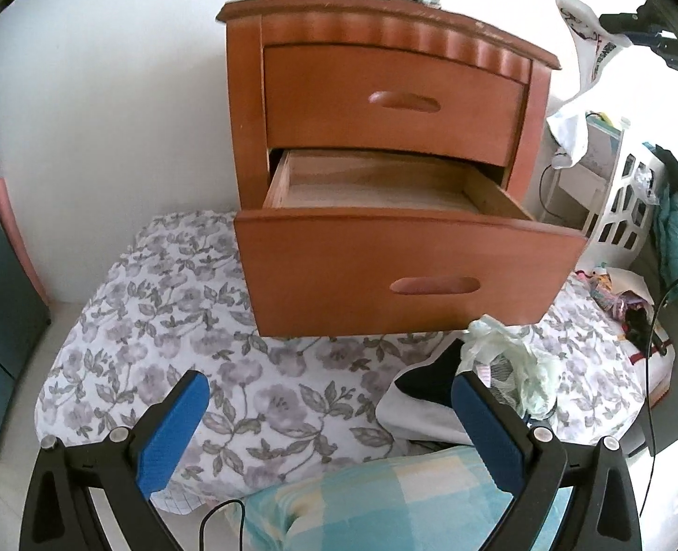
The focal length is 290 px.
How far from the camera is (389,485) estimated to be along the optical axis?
0.617 ft

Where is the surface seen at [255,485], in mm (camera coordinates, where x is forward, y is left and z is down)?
(271, 100, 255)

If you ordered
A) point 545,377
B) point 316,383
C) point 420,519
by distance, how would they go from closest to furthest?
point 420,519, point 545,377, point 316,383

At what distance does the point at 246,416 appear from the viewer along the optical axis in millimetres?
345

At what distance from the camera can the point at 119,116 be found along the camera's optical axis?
22.50 inches

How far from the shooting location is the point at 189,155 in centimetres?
69.6

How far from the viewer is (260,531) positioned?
0.755ft

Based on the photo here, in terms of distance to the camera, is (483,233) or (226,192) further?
(226,192)

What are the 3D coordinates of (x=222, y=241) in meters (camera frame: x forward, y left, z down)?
(0.661, 0.283, -0.087)

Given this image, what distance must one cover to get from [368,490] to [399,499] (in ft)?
0.094

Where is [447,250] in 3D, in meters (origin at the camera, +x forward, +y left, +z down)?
(0.249, -0.099, -0.023)

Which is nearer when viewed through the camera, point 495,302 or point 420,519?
point 420,519

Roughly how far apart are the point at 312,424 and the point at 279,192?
312 millimetres

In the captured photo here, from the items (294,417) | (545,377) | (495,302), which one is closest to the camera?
(545,377)

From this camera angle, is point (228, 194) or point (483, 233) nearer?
point (483, 233)

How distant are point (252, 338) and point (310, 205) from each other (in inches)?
9.18

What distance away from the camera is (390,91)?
324mm

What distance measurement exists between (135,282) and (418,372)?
1.987 ft

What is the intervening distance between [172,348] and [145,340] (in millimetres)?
67

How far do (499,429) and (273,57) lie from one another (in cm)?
41.1

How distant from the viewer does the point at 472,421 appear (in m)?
0.086

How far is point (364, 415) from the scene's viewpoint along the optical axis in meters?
0.358

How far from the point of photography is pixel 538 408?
0.212m
